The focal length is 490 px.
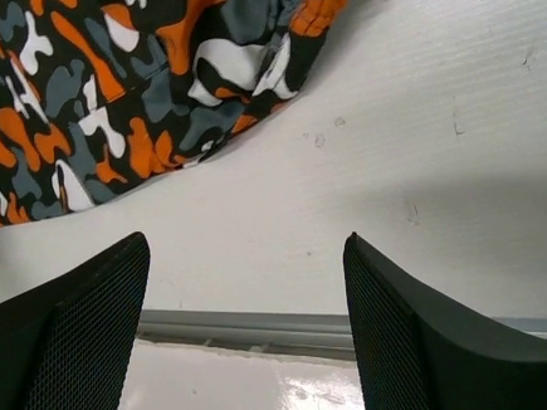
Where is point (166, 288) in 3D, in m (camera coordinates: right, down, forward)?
(-0.079, 0.062, 0.364)

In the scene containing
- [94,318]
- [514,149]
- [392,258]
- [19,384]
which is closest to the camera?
[19,384]

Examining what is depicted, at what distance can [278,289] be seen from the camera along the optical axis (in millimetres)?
297

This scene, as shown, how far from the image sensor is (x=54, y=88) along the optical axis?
1.033 ft

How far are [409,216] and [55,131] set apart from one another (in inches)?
9.87

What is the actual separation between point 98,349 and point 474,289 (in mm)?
175

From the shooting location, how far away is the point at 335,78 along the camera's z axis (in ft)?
0.68

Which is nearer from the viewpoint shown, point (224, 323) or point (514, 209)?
point (514, 209)

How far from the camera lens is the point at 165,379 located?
1.402 ft

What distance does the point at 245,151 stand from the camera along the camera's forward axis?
257mm

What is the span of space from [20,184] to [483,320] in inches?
15.97

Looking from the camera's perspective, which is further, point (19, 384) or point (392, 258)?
point (392, 258)

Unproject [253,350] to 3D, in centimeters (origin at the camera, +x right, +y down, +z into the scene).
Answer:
(-1.4, 9.9, 33.9)

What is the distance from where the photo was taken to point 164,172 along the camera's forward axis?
29.5 centimetres

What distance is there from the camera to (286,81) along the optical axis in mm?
203

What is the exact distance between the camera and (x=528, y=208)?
0.19m

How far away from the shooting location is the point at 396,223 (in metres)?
0.23

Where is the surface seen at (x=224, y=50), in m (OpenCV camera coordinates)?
(-0.021, -0.066, 0.206)

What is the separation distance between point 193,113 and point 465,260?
149 millimetres

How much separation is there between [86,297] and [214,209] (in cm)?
19.6

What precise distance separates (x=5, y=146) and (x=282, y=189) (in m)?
0.26

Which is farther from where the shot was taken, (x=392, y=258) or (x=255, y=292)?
(x=255, y=292)

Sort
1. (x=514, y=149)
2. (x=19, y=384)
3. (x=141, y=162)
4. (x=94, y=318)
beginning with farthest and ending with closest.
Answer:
(x=141, y=162), (x=514, y=149), (x=94, y=318), (x=19, y=384)
